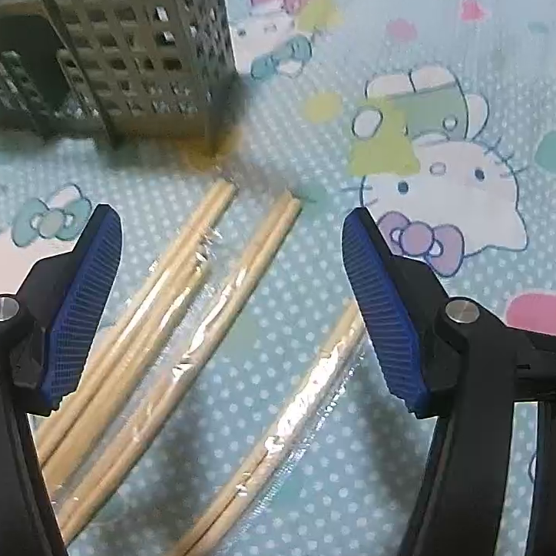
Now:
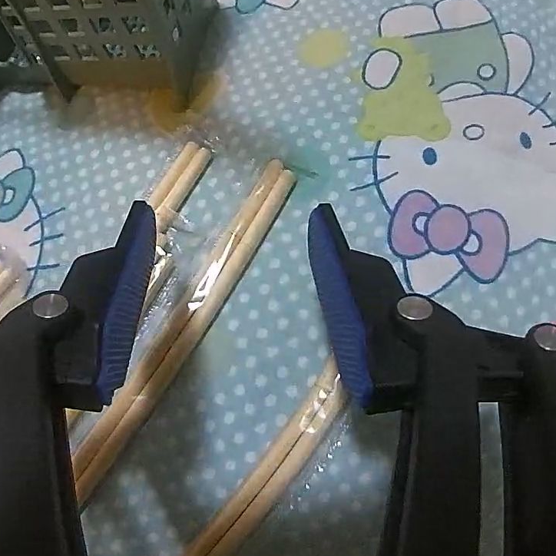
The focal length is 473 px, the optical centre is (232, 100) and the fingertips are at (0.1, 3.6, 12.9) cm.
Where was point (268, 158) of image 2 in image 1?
[280, 190]
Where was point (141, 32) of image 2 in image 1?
[184, 94]
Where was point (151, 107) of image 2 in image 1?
[186, 152]
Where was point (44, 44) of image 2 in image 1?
[101, 100]
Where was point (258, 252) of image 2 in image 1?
[274, 258]
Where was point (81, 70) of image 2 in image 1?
[130, 122]
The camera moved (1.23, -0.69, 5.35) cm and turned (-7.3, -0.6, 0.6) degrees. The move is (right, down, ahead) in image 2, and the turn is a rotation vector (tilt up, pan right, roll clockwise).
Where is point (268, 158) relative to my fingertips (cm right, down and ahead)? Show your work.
Match in image 1: (280, 190)
Lens distortion: small
Corrected for the turn = (280, 190) rotated by (7.3, 0.6, -0.6) degrees = (285, 128)
Shift in y = 128 - 158 = -30 px
Pixels from centre = 128 - 100 = 28 px
Depth = (focal length * move down - pixels from centre * move ahead) / shift = (473 * (-0.69) - 28 * 5.35) / (-30) = (-326.37 - 149.8) / (-30) = -476.17 / (-30) = 15.9 cm
Right of the camera = (x - centre x) * depth / focal length = (268 - 232) * 15.9 / 473 = 1.2 cm
Down from the camera = (y - centre y) * depth / focal length = (158 - 100) * 15.9 / 473 = 1.9 cm
From the fingertips = (right, down, depth) - fingertips = (1.2, 1.9, 15.9) - (0.1, 3.6, 12.9) = (1.1, -1.7, 3.0) cm
If I closed now, would that point be between the fingertips? no
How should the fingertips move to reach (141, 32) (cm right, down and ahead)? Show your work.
Match in image 1: (184, 94)
Lens distortion: small
Corrected for the turn = (184, 94) rotated by (7.3, 0.6, -0.6) degrees = (188, 34)
Shift in x = 188 - 141 = 47 px
Pixels from centre = 188 - 232 = -44 px
Depth = (focal length * move right - pixels from centre * move ahead) / shift = (473 * 1.23 - (-44) * 5.35) / 47 = (581.79 - (-235.4)) / 47 = 817.19 / 47 = 17.4 cm
Right of the camera = (x - centre x) * depth / focal length = (141 - 232) * 17.4 / 473 = -3.3 cm
Down from the camera = (y - centre y) * depth / focal length = (32 - 100) * 17.4 / 473 = -2.5 cm
From the fingertips = (right, down, depth) - fingertips = (-3.3, -2.5, 17.4) - (0.1, 3.6, 12.9) = (-3.4, -6.1, 4.5) cm
If I closed now, would that point be between the fingertips? no
